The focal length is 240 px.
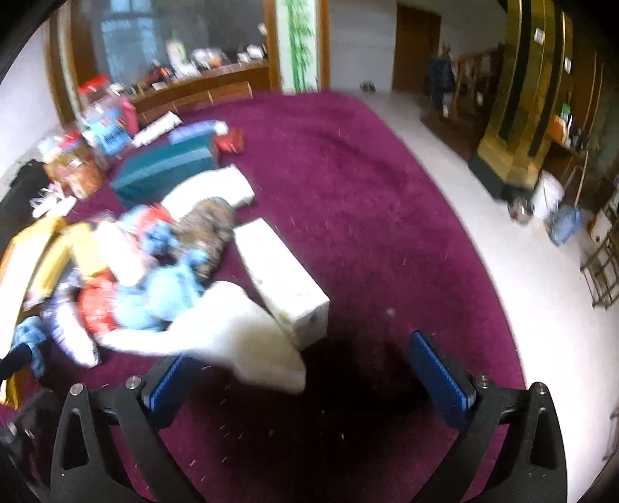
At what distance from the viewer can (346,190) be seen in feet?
0.842

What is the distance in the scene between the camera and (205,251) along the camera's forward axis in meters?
0.172

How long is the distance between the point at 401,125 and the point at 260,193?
270.4 centimetres

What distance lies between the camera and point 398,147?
0.323 meters

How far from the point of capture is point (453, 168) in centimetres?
166.4

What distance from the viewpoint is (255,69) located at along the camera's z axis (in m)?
0.854

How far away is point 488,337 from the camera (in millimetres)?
142

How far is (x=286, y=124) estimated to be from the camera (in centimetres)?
40.1

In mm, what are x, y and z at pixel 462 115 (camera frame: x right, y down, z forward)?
(1893, -1778, 2050)

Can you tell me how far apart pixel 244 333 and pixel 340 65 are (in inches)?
175.14

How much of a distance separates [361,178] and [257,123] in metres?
0.280

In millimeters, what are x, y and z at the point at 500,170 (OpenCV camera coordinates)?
(1491, -703, 1297)

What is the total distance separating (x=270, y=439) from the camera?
0.372ft

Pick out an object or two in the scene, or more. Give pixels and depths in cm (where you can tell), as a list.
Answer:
- floor (522,279)
- white towel (240,333)
- white tissue pack (282,279): 12.3 cm

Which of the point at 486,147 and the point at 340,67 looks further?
the point at 340,67

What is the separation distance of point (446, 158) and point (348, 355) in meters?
2.288

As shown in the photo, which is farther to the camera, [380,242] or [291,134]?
[291,134]

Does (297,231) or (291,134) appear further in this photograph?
(291,134)
